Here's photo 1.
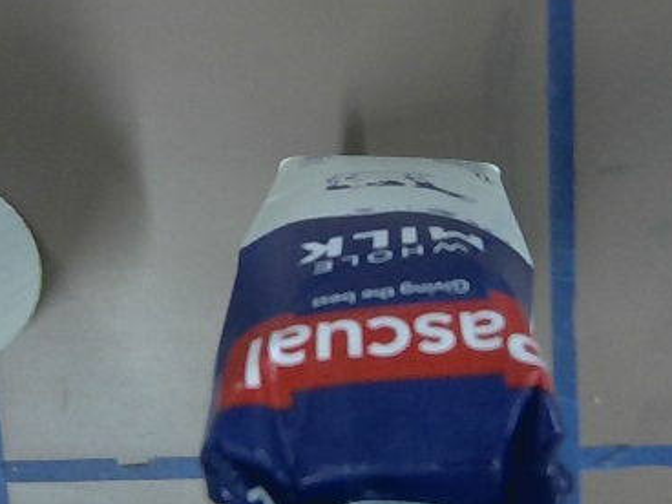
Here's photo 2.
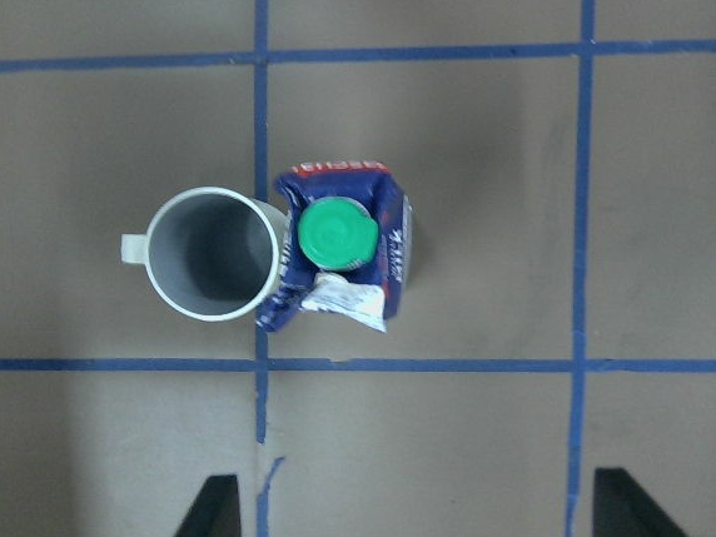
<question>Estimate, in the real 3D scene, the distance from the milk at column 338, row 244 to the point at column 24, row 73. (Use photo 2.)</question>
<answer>35 cm</answer>
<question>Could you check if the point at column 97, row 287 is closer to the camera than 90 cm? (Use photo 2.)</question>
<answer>Yes</answer>
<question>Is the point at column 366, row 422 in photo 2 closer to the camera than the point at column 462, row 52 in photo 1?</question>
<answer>No</answer>
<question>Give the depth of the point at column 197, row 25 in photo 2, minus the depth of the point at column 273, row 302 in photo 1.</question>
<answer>28 cm</answer>
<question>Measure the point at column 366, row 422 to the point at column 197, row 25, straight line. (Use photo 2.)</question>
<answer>33 cm</answer>
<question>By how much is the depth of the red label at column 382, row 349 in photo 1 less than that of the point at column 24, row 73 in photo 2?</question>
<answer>31 cm</answer>
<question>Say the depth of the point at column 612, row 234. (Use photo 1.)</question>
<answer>34 cm</answer>
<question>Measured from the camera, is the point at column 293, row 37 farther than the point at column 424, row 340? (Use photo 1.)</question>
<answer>Yes</answer>
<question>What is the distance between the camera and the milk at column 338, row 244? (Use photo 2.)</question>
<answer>25 cm</answer>
